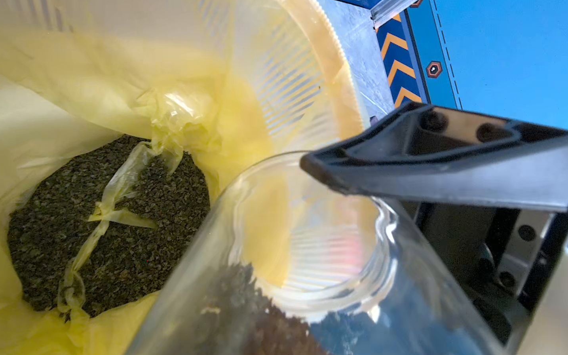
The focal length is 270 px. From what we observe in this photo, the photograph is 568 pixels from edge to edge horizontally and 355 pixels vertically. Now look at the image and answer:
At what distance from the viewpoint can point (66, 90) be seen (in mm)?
207

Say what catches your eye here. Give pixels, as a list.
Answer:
- lidless glass jar [309,350]

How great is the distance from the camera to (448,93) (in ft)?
2.232

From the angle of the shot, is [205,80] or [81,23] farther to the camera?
[205,80]

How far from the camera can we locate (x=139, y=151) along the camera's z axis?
35.6 centimetres

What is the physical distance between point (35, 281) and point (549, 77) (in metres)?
0.906

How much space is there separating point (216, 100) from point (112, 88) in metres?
0.086

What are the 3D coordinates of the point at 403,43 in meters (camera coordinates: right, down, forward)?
(0.359, -0.374, 0.744)

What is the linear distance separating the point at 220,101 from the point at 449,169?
0.246m

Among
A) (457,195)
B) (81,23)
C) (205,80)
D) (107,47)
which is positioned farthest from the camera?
(205,80)

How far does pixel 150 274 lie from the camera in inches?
13.73

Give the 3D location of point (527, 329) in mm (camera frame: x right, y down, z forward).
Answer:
(97, 56, 97)

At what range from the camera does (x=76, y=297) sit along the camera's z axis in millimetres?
311

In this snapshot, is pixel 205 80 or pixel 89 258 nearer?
pixel 205 80

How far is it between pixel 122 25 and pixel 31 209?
0.248m

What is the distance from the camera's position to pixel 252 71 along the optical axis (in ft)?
0.738

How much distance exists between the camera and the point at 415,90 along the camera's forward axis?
0.749m

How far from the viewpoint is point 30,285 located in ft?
0.978
